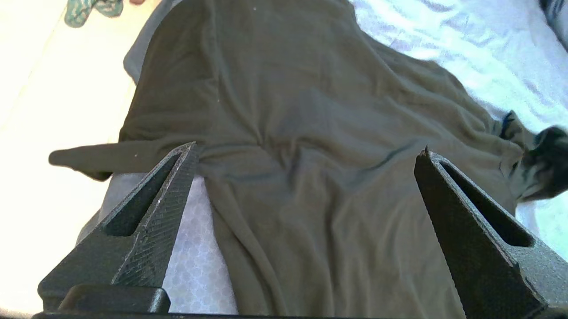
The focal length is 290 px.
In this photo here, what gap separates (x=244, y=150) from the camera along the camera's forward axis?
25.0 cm

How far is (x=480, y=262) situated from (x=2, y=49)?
96.0 cm

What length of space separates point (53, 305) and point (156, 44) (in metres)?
0.28

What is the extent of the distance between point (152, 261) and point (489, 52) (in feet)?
2.19

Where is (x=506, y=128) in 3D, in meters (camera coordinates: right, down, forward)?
(0.371, -0.059, 0.479)

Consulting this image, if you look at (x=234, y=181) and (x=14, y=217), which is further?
(x=14, y=217)

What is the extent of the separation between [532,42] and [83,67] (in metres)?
1.08

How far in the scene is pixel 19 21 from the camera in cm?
68.6

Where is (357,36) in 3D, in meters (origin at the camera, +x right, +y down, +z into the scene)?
(0.086, -0.152, 0.341)

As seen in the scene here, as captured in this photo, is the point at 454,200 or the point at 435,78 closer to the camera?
the point at 454,200

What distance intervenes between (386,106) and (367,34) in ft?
0.32

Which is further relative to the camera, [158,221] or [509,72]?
[509,72]

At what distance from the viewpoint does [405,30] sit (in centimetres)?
41.2

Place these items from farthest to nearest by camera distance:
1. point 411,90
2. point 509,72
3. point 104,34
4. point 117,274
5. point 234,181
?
point 104,34, point 509,72, point 411,90, point 234,181, point 117,274

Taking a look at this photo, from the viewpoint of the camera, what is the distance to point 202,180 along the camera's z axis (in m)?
0.23

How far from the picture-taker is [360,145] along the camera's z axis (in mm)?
314

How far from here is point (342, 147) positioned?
0.30 metres

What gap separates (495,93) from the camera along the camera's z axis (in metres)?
0.52

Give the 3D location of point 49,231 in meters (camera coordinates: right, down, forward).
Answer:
(-0.528, 0.153, 0.635)

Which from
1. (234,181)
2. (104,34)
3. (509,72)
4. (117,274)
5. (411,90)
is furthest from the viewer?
(104,34)

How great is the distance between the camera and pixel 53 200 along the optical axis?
25.55 inches

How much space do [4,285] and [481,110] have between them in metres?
0.96

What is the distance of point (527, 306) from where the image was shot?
64 mm
